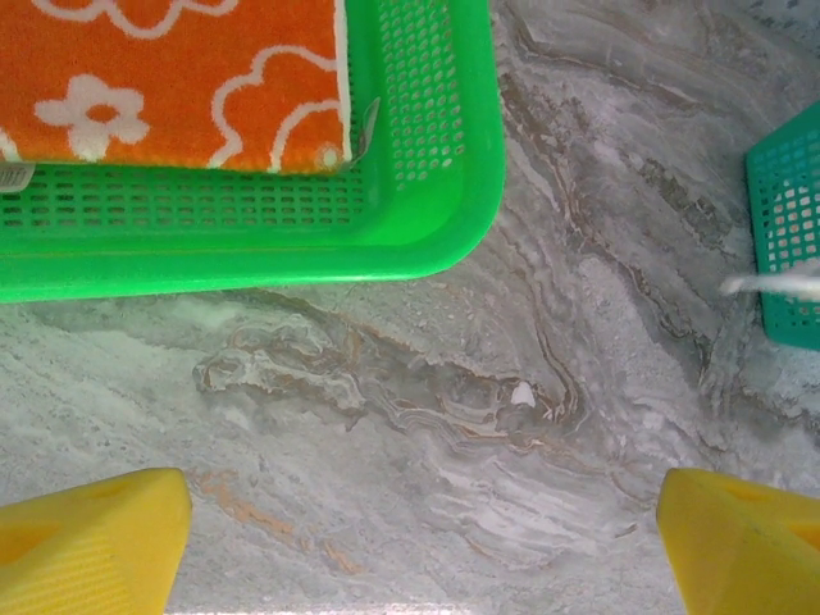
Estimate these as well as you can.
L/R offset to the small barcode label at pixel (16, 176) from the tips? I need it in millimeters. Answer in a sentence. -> The side offset from the fingertips to the small barcode label at pixel (16, 176) works out to 206mm left.
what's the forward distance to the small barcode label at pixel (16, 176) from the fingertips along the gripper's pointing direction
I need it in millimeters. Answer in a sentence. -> The forward distance from the fingertips along the gripper's pointing direction to the small barcode label at pixel (16, 176) is 184mm.
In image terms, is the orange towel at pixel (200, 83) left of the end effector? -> Yes
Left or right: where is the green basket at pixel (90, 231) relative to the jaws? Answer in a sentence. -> Relative to the gripper, the green basket at pixel (90, 231) is on the left.
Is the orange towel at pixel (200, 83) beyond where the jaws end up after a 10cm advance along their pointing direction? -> Yes
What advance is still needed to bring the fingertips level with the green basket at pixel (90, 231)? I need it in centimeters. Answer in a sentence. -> Projected onto the approach axis, the distance from the fingertips to the green basket at pixel (90, 231) comes to 19.0cm.
